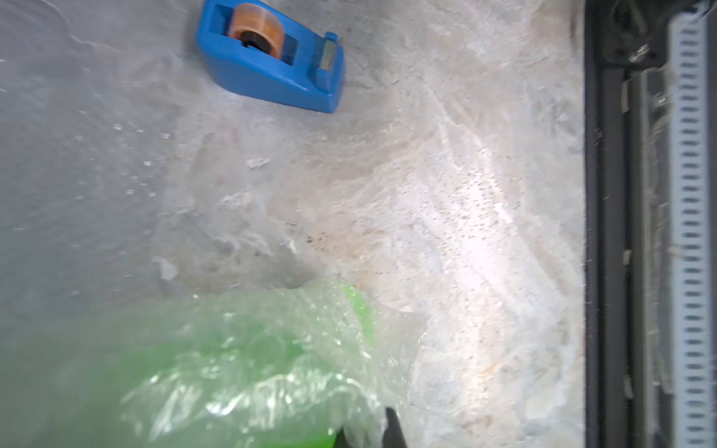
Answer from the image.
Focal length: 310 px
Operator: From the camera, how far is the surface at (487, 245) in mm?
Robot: The camera's distance to the surface at (487, 245) comes out to 298 millimetres.
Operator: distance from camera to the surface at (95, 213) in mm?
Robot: The depth of the surface at (95, 213) is 286 millimetres.
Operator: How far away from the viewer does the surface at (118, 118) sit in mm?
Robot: The surface at (118, 118) lies at roughly 294 millimetres from the camera.
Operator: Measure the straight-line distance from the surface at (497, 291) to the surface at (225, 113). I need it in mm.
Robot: The distance separating the surface at (497, 291) and the surface at (225, 113) is roughly 303 millimetres.
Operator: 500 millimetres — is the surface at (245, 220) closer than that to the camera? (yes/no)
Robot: yes
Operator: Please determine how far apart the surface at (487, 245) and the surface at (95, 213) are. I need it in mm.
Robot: The 3D distance between the surface at (487, 245) and the surface at (95, 213) comes to 363 millimetres.
